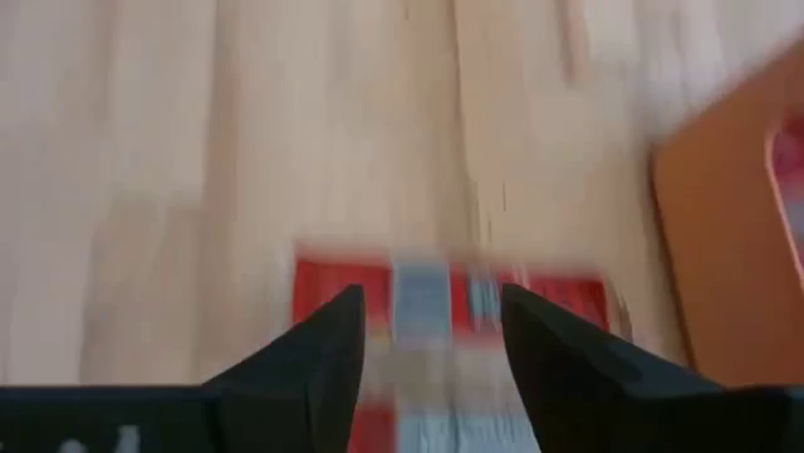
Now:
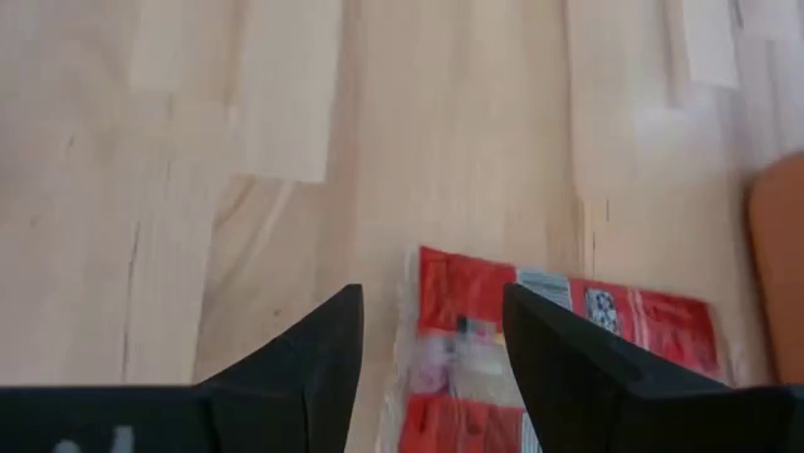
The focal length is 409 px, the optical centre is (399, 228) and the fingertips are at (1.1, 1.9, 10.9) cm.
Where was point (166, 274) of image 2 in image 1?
[44, 302]
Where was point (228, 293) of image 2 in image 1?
[108, 315]
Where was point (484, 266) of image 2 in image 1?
[362, 262]
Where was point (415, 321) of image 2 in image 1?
[292, 320]
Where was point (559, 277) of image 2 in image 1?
[442, 264]
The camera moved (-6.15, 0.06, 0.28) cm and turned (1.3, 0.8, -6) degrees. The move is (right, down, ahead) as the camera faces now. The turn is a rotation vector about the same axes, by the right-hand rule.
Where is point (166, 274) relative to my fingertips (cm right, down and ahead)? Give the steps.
Same point in image 1: (44, 302)
Lens distortion: small
With the camera's turn undone = (44, 302) rotated by (-1.3, -0.8, 6) degrees = (26, 274)
Parallax in x = 26 - 166 = -140 px
Pixels from centre = 26 - 399 = -373 px
Depth = (focal length * move right - pixels from centre * move ahead) / parallax = (409 * (-6.15) - (-373) * 0.28) / (-140) = (-2515.35 - (-104.44)) / (-140) = -2410.91 / (-140) = 17.2 cm
Right of the camera = (x - centre x) * depth / focal length = (166 - 399) * 17.2 / 409 = -9.8 cm
Down from the camera = (y - centre y) * depth / focal length = (274 - 228) * 17.2 / 409 = 1.9 cm
Offset = (right, down, depth) - fingertips = (-9.8, 1.9, 17.2) - (1.1, 1.9, 10.9) = (-10.9, 0.0, 6.3) cm
Between the fingers? no
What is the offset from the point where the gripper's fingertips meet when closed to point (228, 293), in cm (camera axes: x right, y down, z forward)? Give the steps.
Same point in image 1: (108, 315)
Lens distortion: small
With the camera's turn undone = (108, 315) rotated by (-1.3, -0.8, 6) degrees = (90, 294)
Parallax in x = 90 - 228 = -138 px
Pixels from centre = 90 - 399 = -309 px
Depth = (focal length * move right - pixels from centre * move ahead) / parallax = (409 * (-6.15) - (-309) * 0.28) / (-138) = (-2515.35 - (-86.52)) / (-138) = -2428.83 / (-138) = 17.6 cm
Right of the camera = (x - centre x) * depth / focal length = (228 - 399) * 17.6 / 409 = -7.4 cm
Down from the camera = (y - centre y) * depth / focal length = (293 - 228) * 17.6 / 409 = 2.8 cm
Offset = (right, down, depth) - fingertips = (-7.4, 2.8, 17.6) - (1.1, 1.9, 10.9) = (-8.5, 0.9, 6.7) cm
Between the fingers? no
